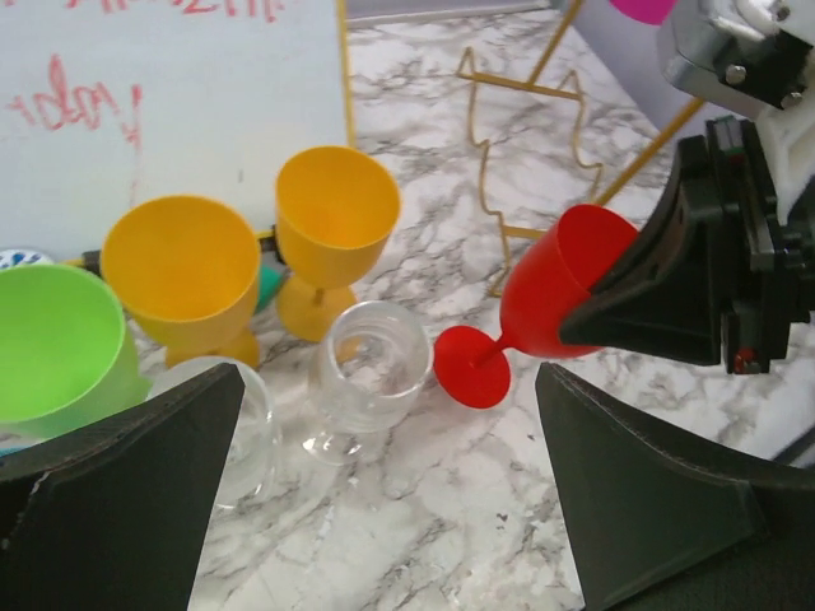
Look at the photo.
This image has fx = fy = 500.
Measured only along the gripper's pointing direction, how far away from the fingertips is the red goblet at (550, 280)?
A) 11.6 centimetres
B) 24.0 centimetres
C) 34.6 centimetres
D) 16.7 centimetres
A
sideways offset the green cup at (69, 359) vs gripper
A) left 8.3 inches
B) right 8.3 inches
A
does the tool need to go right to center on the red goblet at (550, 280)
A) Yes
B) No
A
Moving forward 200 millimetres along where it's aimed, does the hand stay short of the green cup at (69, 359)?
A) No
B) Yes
A
